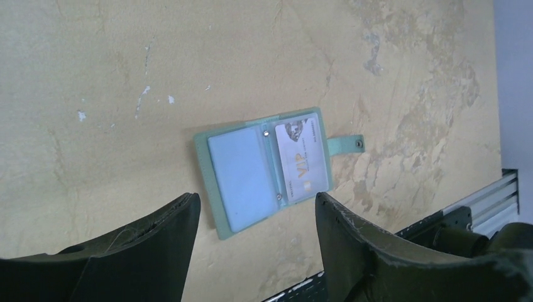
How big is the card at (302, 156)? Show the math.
Physical size ≈ 8.9 cm
Edges: (296, 120), (310, 197)
Size in pixels = √((310 - 296)² + (197 - 120)²) = 78 px
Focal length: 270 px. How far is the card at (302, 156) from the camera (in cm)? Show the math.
Distance = focal length × physical size / size in pixels = 270 × 8.9 / 78 = 30.8 cm
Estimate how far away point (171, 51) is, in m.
0.245
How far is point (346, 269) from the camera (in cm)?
9.0
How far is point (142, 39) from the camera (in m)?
0.233
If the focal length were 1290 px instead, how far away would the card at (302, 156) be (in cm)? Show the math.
Distance = focal length × physical size / size in pixels = 1290 × 8.9 / 78 = 147.2 cm
